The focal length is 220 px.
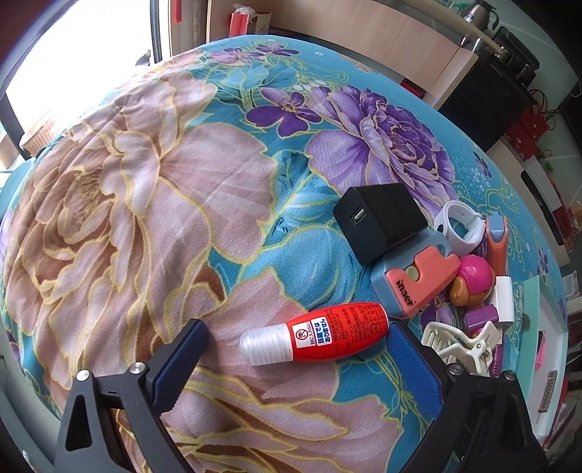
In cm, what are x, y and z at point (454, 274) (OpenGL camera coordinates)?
(11.5, -1.3, -13.1)

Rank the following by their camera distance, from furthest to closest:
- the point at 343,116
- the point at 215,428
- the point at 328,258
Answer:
the point at 343,116
the point at 328,258
the point at 215,428

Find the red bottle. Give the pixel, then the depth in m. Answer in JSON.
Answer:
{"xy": [327, 334], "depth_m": 0.100}

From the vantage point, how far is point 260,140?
153 millimetres

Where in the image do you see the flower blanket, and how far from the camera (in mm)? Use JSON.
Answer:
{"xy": [145, 218], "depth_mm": 116}

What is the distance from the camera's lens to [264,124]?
0.160 meters

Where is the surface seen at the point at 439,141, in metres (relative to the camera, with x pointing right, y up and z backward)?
(0.195, 0.156, -0.226)

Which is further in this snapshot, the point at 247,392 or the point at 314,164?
the point at 314,164

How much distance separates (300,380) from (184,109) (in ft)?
0.710

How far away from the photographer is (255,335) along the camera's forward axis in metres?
0.102

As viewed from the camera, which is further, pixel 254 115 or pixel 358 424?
pixel 254 115

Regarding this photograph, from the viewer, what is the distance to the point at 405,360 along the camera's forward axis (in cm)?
8.7

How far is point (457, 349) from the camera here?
0.096 m

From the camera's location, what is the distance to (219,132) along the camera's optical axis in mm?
145

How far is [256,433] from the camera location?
91 millimetres

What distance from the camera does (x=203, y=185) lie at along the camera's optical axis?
130mm

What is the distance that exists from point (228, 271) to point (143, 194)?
3.22 inches

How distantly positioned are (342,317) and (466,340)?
83 mm

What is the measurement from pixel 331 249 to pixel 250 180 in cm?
6.9
